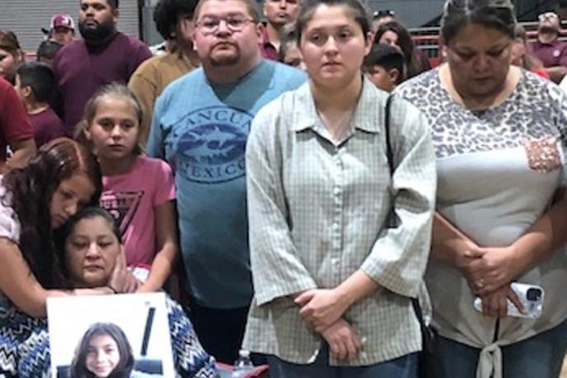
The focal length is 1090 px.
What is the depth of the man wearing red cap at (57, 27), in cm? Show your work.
Endpoints: (42, 31), (75, 31)
Real size ≈ 25.4 cm
Size in the image = 75 - 42 = 33 px
Distance from the camera = focal length × real size / size in the image = 1090 × 25.4 / 33 = 839.0 cm
